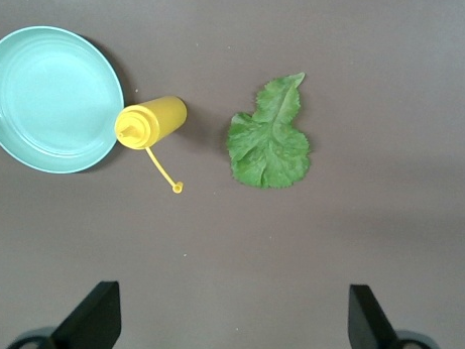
Input: To grab the leaf, do I steer left or right?
[A] right
[B] left
Output: A
Input: Tell me whether the jaws would still fall short of the yellow strap once pushed 0.2 metres along their axis.
[A] No
[B] Yes
Output: B
Input: Is the yellow strap leftward or rightward of the gripper?
[A] left
[B] right
Output: A
